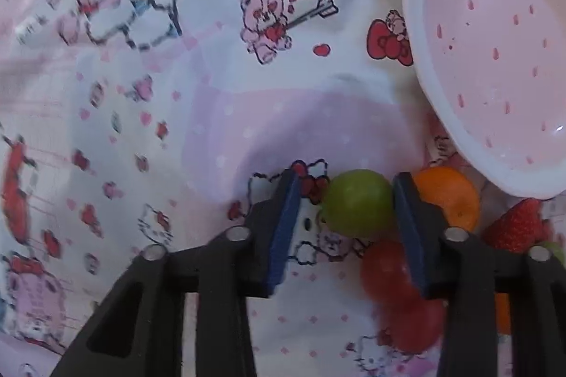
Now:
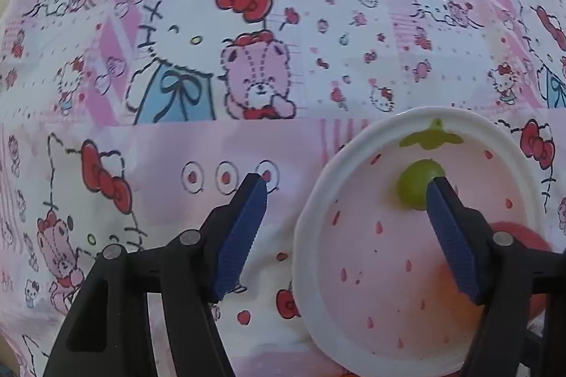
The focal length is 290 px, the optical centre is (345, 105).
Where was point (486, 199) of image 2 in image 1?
[557, 32]
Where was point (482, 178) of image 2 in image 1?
[552, 9]
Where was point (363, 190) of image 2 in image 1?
out of view
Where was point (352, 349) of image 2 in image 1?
[450, 111]
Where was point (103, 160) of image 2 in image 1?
out of view
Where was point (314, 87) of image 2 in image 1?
out of view
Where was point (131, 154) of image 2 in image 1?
out of view
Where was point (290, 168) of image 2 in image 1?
out of view
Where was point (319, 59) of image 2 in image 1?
out of view
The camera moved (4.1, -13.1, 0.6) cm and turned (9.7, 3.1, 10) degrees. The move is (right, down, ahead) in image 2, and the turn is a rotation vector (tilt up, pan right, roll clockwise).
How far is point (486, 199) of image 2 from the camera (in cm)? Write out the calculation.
Match in image 1: (557, 32)
Lens distortion: too large to triangulate
Depth by eye ≈ 20.0 cm
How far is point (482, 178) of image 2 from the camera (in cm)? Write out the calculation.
Match in image 1: (552, 9)
Lens distortion: too large to triangulate
Depth by eye ≈ 20.3 cm
